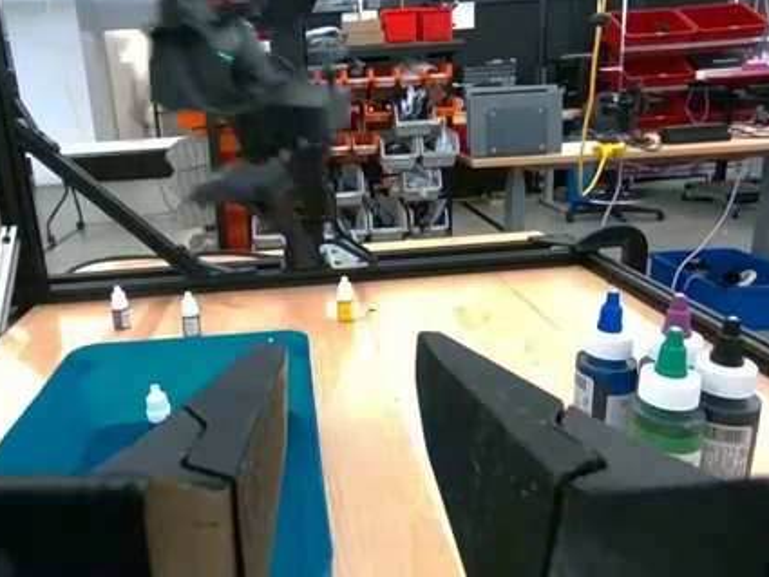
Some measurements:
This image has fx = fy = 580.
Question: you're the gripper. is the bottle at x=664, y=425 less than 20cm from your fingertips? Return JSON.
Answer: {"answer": false}

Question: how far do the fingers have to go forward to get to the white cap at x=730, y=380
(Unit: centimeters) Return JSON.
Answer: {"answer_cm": 16.4}

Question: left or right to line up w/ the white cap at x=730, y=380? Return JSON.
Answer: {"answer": "right"}

